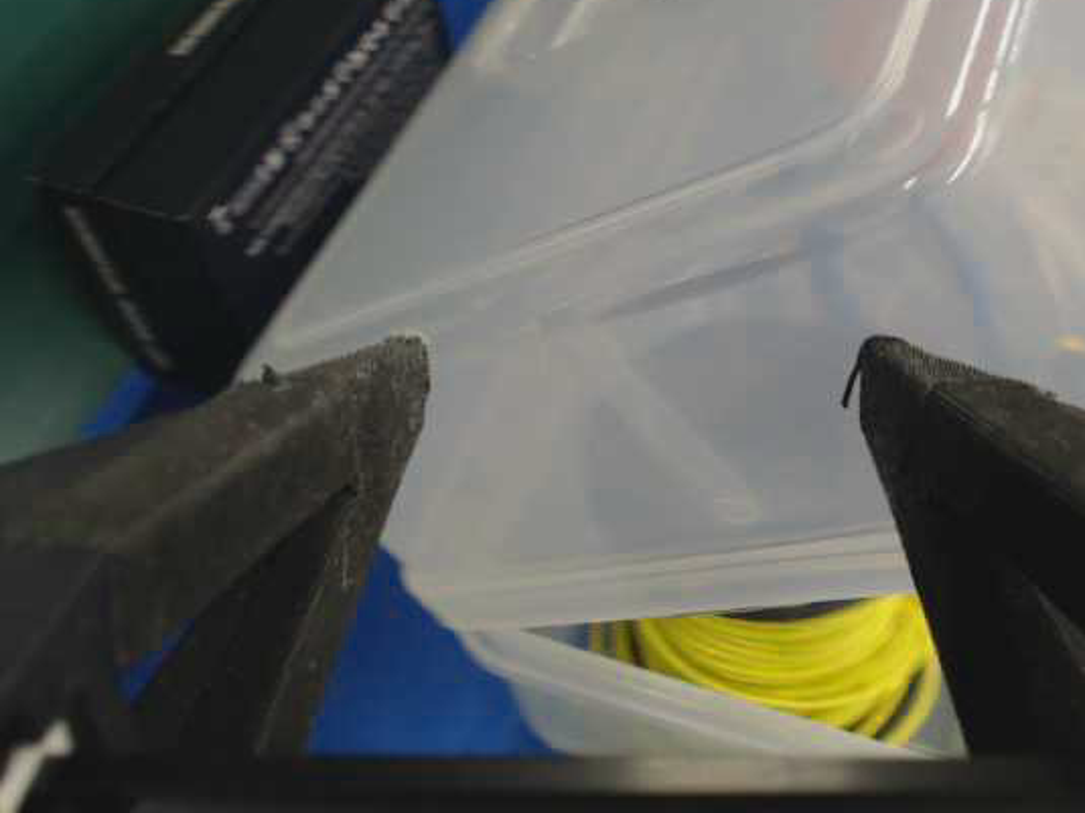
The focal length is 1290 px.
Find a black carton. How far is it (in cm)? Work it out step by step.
Location: (246, 144)
Endpoints: (147, 59), (352, 200)
Size in the image = √((352 − 147)² + (200 − 59)²) = 249 px
True size ≈ 7.0 cm
Depth = focal length × true size ÷ size in the image = 1290 × 7.0 ÷ 249 = 36.3 cm
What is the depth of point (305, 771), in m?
0.085
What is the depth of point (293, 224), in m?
0.364
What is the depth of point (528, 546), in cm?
28.3
